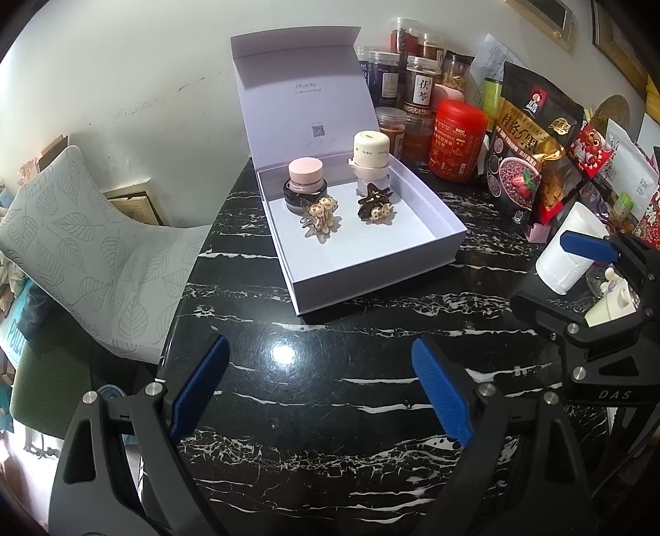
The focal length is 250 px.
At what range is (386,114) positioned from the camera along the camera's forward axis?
370 mm

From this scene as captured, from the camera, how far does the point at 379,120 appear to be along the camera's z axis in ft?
1.256

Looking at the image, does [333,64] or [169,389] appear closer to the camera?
[169,389]

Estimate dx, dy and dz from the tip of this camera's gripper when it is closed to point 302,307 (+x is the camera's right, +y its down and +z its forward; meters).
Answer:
(-0.021, 0.011, 0.138)

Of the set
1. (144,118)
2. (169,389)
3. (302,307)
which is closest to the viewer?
(169,389)

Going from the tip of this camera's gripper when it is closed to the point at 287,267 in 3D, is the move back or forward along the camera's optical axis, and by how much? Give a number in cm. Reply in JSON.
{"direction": "forward", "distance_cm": 11.2}

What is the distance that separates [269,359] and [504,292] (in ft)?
1.013

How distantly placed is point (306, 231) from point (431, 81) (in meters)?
0.365

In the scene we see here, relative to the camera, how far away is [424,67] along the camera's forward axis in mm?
327

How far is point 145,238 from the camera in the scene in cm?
71.9

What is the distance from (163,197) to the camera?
74.5cm

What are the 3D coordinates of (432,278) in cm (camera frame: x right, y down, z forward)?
(13.8, 1.8, 29.8)

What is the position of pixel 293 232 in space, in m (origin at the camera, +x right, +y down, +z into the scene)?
(-0.040, -0.045, 0.352)

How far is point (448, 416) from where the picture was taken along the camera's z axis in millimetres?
71

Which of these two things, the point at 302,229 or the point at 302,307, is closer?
the point at 302,307

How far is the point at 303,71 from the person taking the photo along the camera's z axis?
0.338 metres

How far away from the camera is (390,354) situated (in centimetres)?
24.2

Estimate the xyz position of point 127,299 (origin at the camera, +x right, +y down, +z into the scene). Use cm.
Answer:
(-57.3, 10.4, 57.9)

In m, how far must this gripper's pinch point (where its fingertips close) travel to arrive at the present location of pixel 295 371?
0.130

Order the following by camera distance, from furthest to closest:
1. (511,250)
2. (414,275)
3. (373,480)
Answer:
(511,250)
(414,275)
(373,480)

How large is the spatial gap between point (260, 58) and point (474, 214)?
0.459 metres

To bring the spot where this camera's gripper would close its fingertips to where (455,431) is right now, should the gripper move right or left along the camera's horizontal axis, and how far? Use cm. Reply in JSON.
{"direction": "right", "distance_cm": 4.5}

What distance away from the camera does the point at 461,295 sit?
0.921 ft

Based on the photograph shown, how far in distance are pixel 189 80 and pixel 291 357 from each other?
66.8cm

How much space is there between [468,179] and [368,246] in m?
0.289

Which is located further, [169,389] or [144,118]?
[144,118]

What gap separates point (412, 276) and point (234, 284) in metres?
0.222
